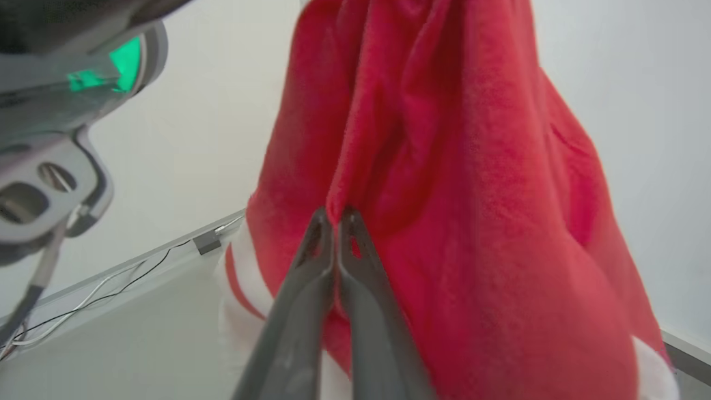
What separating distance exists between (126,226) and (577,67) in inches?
34.98

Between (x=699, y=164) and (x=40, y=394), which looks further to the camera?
(x=40, y=394)

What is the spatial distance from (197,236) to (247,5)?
1.762 feet

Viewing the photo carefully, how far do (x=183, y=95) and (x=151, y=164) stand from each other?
156 millimetres

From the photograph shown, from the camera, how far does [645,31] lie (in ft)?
1.33

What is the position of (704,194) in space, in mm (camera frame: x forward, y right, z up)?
(416, 459, 8)

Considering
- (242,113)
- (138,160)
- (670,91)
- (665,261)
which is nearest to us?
(670,91)

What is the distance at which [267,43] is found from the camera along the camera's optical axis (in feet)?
2.39

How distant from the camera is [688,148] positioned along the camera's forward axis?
415 mm

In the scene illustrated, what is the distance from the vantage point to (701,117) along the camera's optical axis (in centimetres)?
39.3

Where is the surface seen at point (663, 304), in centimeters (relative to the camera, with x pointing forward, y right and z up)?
(50.1, 48.7, -16.6)

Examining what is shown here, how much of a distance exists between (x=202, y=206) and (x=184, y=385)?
39.9cm

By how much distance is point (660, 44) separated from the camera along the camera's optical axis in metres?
0.40

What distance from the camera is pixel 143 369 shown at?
0.57 metres

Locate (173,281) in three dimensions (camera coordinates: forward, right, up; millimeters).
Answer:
(781, -444, -198)

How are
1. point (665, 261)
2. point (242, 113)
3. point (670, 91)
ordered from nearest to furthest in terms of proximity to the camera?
point (670, 91) → point (665, 261) → point (242, 113)

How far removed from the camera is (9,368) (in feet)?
1.86

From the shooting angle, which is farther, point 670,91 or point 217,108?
point 217,108

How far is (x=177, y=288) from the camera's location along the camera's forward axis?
0.76 metres

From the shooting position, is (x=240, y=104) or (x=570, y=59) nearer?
(x=570, y=59)

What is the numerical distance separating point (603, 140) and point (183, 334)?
0.81 m

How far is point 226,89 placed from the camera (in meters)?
0.71

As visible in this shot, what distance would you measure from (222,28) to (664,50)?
72.0cm
